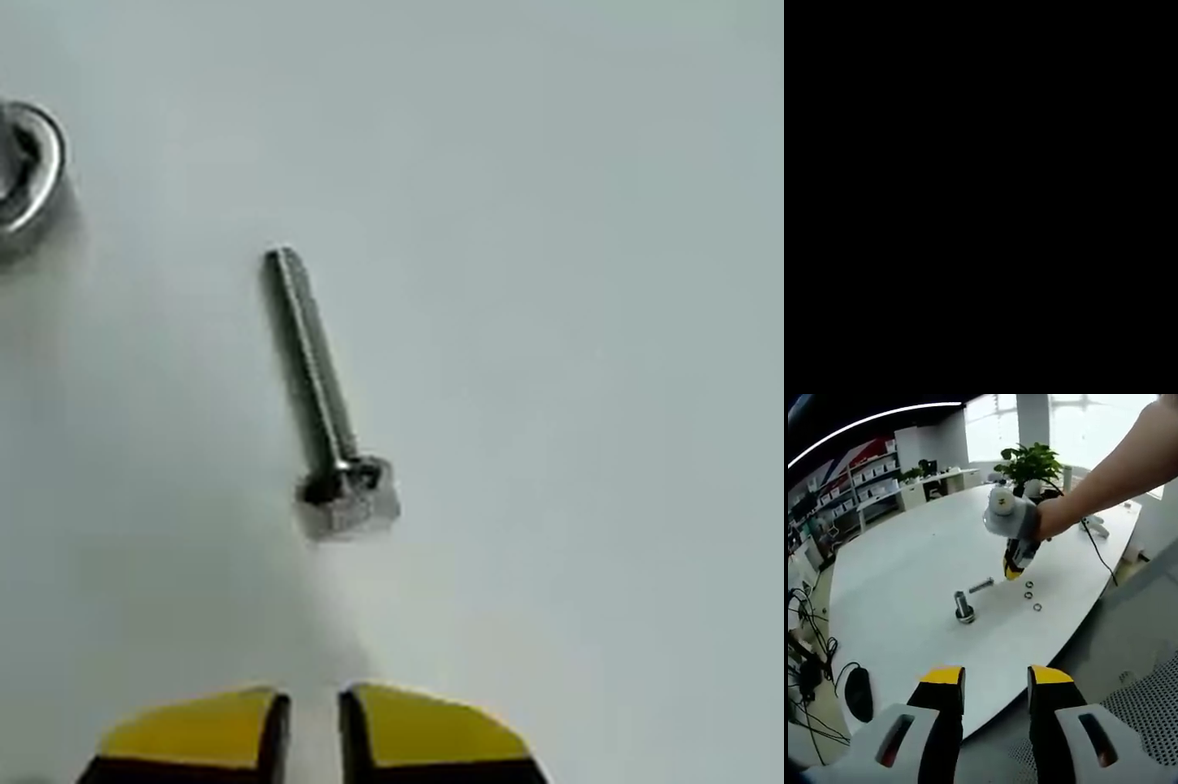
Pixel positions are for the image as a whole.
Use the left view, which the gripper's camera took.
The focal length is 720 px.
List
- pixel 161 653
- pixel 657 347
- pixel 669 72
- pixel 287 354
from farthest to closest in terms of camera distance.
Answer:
1. pixel 669 72
2. pixel 657 347
3. pixel 287 354
4. pixel 161 653

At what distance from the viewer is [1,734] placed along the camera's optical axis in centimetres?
11.6

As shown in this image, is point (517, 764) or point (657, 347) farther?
point (657, 347)

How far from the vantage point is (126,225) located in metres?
0.150

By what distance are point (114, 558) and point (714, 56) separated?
237mm

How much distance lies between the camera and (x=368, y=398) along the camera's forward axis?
15.1 centimetres

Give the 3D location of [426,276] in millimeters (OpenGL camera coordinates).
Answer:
(8, 26, -162)

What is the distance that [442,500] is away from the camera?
0.149 meters

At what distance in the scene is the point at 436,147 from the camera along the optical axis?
17.3 centimetres

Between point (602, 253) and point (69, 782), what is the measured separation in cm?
17.2

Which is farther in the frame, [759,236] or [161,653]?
[759,236]

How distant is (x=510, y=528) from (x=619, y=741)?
57mm

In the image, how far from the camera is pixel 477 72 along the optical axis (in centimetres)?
18.3

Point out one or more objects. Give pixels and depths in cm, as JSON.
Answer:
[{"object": "loose bolt", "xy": [320, 382], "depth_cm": 14.6}, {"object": "white table", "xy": [680, 178], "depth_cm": 18.9}]

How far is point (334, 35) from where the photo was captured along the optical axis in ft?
0.580

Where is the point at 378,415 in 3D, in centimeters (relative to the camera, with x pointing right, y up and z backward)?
(-0.3, -0.5, -15.1)

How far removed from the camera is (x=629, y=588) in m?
0.153

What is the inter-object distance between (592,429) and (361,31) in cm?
12.0
